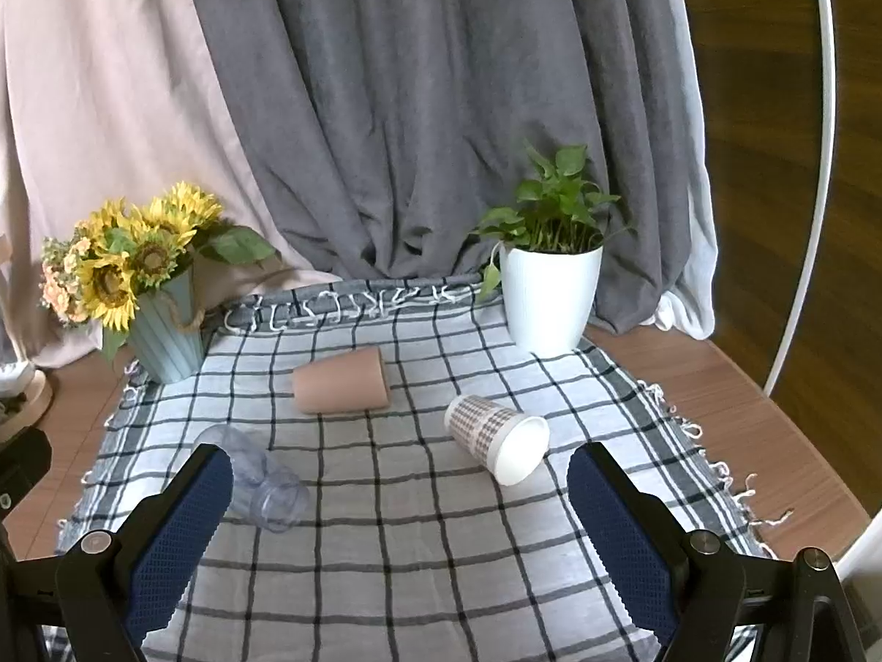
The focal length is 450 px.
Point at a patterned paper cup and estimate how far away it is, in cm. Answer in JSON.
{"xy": [508, 439], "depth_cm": 39.2}
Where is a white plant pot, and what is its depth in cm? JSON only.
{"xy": [548, 291], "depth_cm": 54.7}
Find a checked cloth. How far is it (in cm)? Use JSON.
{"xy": [431, 608], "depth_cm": 31.1}
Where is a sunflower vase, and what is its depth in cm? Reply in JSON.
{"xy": [171, 353], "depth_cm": 59.7}
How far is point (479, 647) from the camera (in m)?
0.275
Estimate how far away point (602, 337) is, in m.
0.635
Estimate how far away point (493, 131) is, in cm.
63.5
